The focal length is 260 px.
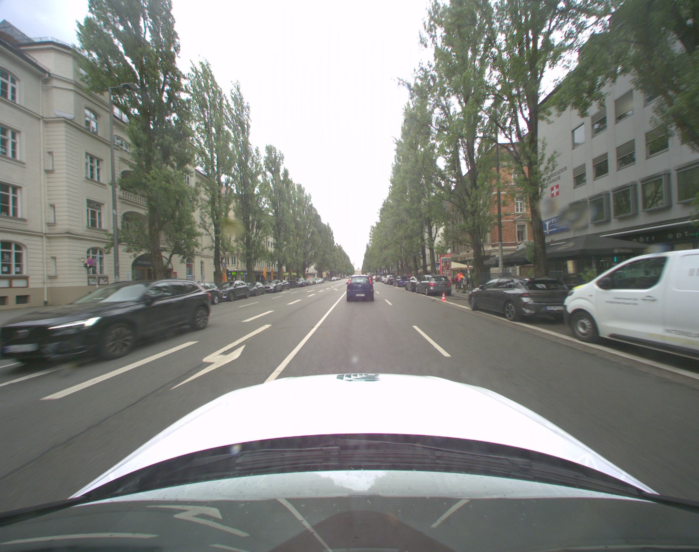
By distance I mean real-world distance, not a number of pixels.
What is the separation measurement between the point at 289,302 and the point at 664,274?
15.6m

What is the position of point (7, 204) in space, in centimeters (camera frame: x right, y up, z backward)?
(-2662, 529, -2010)

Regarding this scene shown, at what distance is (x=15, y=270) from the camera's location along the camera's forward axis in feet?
66.0

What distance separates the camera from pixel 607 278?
5.18 metres

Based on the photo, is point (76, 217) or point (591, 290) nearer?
point (591, 290)

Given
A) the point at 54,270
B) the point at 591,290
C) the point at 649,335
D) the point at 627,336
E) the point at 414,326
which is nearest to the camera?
the point at 649,335

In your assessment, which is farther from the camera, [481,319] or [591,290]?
[481,319]

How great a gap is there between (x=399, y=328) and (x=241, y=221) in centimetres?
3525

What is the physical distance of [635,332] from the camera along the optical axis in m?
4.64

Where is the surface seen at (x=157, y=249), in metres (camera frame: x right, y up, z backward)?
(-15.74, 1.98, -20.88)

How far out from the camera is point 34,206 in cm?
1914

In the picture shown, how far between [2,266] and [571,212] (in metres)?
41.2

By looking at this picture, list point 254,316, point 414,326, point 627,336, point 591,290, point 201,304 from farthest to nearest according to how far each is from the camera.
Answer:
1. point 254,316
2. point 201,304
3. point 414,326
4. point 591,290
5. point 627,336

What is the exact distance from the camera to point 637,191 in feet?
52.5

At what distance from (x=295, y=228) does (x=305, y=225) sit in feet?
8.38

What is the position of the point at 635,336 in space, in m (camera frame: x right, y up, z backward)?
(4.98, -1.09, -4.64)

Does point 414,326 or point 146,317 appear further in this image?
point 414,326

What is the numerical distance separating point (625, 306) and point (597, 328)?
0.76 meters

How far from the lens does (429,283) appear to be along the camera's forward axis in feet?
61.9

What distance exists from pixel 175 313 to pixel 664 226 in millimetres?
22043

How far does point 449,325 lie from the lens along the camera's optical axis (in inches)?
309

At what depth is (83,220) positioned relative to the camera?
2117 centimetres

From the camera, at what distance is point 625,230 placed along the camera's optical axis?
50.7ft
